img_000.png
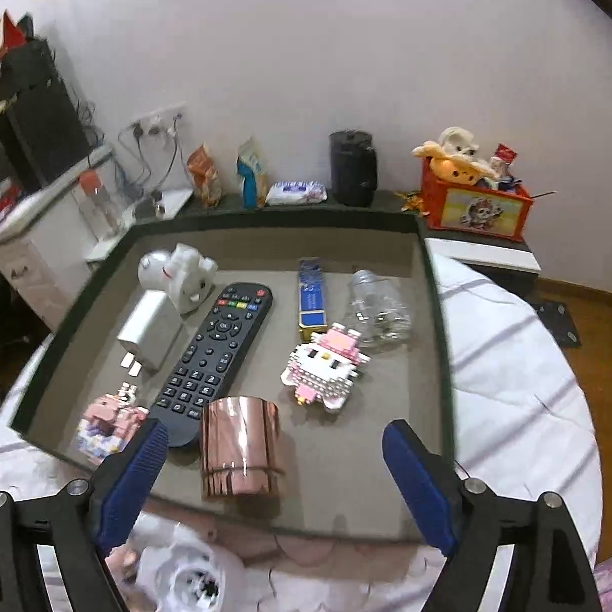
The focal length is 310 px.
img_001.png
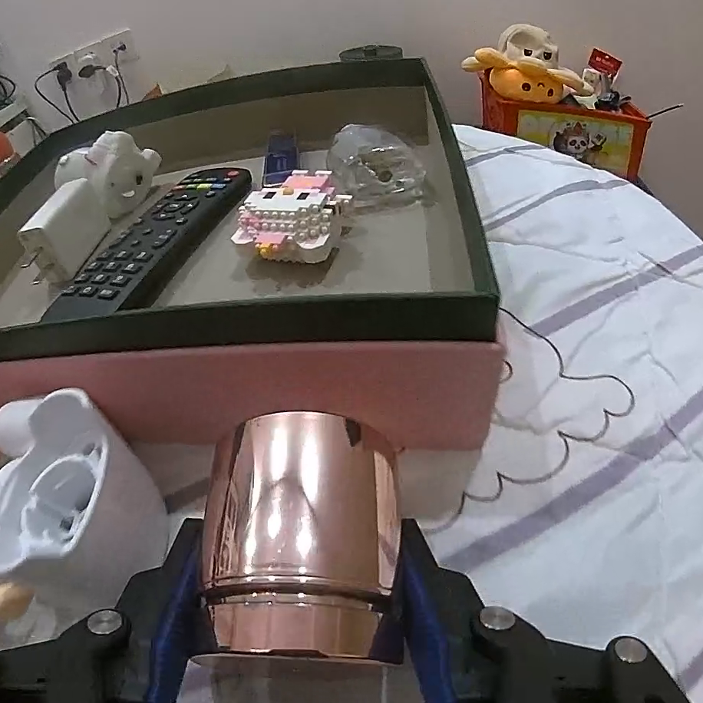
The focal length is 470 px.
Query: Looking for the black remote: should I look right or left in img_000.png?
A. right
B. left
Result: B
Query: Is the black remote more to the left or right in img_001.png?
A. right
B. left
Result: B
